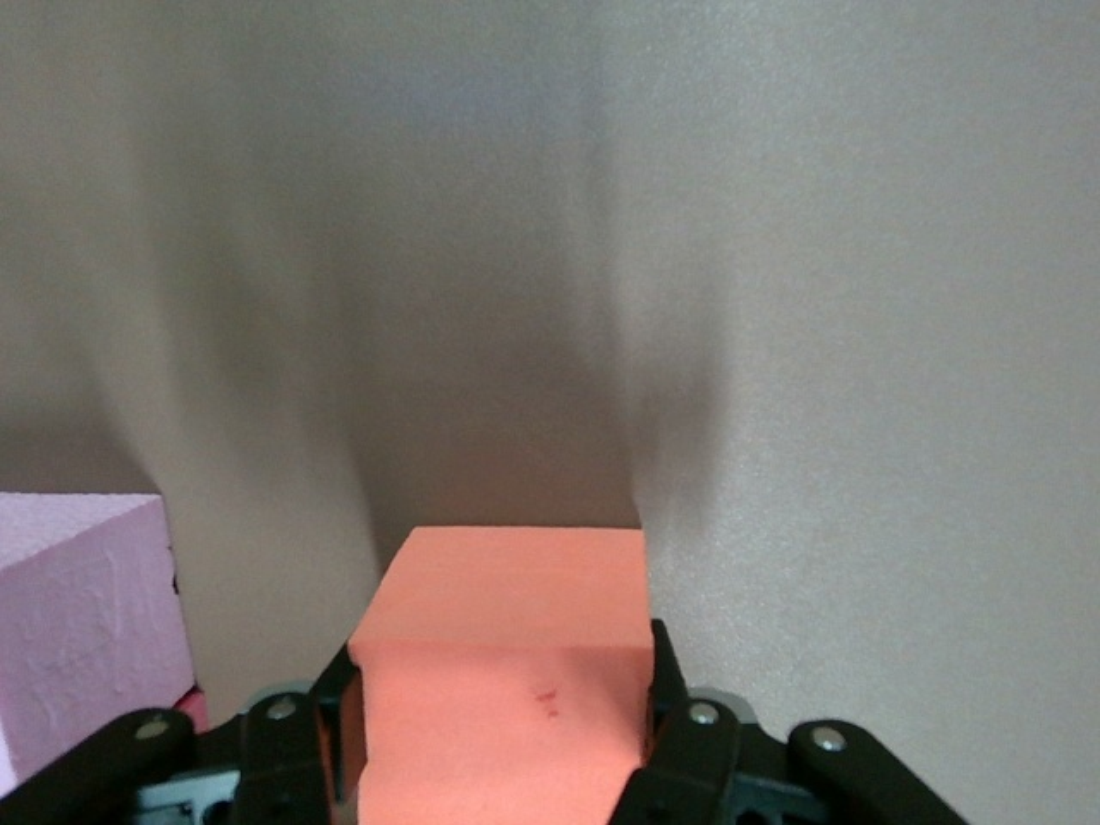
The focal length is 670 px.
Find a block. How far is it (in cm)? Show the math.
Location: (507, 672)
Edge pixels: (360, 675), (652, 675)
Size in pixels = 652 - 360 = 292 px
Actual size: about 5.5 cm
Distance = focal length * actual size / size in pixels = 670 * 5.5 / 292 = 12.6 cm
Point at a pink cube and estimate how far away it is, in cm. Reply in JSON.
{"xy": [78, 621], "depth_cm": 15.7}
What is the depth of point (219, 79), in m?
0.162
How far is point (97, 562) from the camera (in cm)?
16.4
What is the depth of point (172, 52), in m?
0.162
